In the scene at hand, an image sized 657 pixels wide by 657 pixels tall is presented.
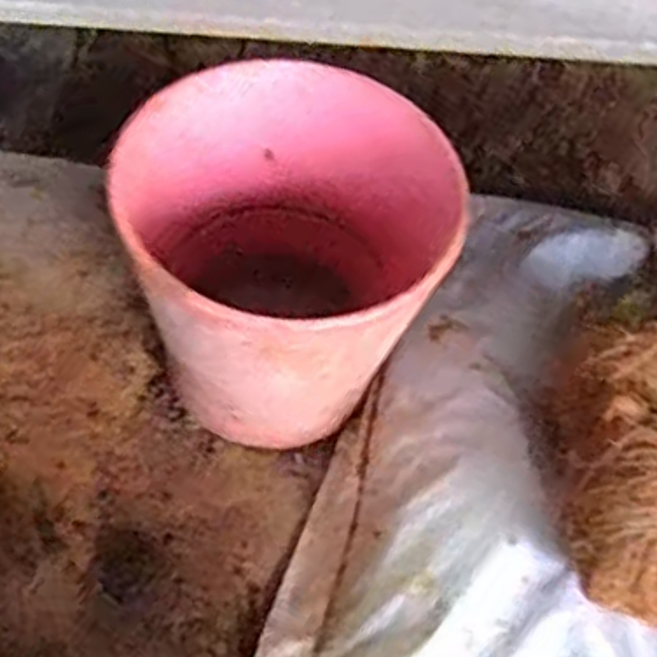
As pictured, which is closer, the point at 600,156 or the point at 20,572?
the point at 20,572

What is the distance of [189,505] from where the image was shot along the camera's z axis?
51.1cm

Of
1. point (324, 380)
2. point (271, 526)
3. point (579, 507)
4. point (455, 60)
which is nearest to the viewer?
point (579, 507)

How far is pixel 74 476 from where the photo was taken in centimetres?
50.8

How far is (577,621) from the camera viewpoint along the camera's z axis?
44.1 cm

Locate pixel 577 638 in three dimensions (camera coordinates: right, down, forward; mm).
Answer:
(103, 128, 439)

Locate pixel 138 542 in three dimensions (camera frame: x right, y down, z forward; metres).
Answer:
(-0.091, 0.102, 0.496)

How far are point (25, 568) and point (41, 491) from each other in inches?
1.51

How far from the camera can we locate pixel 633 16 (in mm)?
444

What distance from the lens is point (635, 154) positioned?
42.18 inches

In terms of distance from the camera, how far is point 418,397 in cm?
51.2

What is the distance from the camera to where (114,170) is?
433mm

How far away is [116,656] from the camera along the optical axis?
0.465 meters

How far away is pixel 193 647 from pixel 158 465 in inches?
3.60

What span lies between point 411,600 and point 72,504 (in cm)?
17.0

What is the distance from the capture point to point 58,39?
0.918 meters

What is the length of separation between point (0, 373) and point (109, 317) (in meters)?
0.066

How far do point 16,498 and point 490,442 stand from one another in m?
0.229

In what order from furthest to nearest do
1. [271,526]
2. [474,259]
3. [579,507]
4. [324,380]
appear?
[474,259]
[271,526]
[324,380]
[579,507]

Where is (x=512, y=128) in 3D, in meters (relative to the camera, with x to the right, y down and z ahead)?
(0.194, -0.211, 1.066)

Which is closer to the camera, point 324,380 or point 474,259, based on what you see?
point 324,380

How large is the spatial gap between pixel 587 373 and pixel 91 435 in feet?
0.810

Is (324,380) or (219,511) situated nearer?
(324,380)
